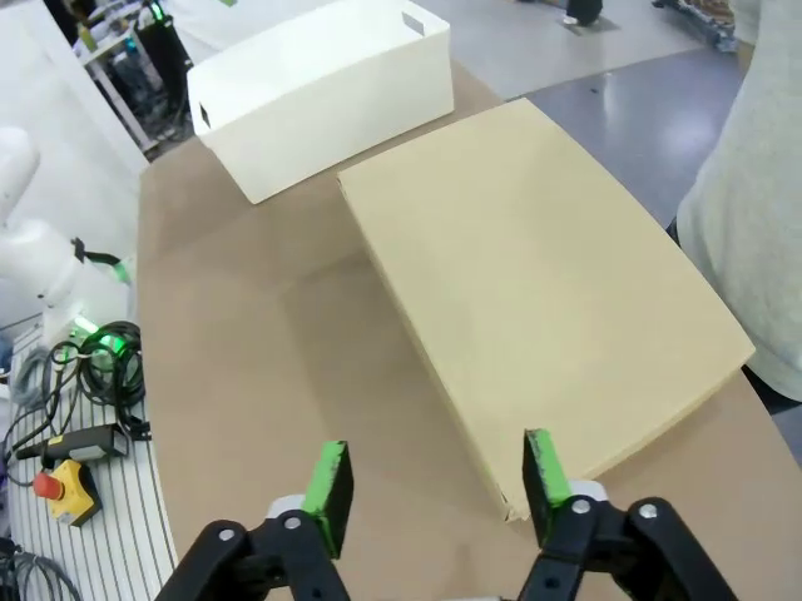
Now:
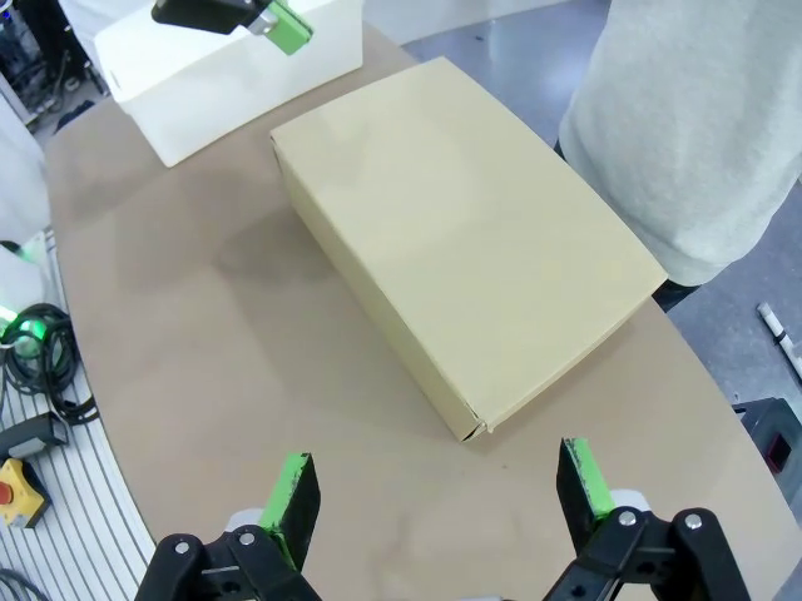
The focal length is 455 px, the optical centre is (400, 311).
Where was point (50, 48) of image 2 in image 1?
[172, 80]
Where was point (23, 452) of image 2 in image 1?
[82, 456]
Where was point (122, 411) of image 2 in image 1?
[171, 430]
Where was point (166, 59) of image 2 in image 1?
[259, 97]
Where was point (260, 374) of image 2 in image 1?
[308, 420]
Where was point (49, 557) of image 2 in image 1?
[88, 557]
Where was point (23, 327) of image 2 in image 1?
[103, 341]
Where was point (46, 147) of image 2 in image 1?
[143, 173]
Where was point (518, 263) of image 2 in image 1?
[582, 326]
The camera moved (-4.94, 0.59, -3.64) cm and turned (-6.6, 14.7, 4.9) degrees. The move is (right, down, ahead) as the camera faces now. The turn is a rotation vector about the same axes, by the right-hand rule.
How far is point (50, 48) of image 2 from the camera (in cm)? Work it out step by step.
Same point in image 1: (172, 80)
Lens distortion: too large to triangulate
Depth by eye ≈ 193.7 cm
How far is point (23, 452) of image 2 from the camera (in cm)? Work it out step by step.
Same point in image 1: (82, 456)
Lens distortion: too large to triangulate
Depth by eye ≈ 48.1 cm
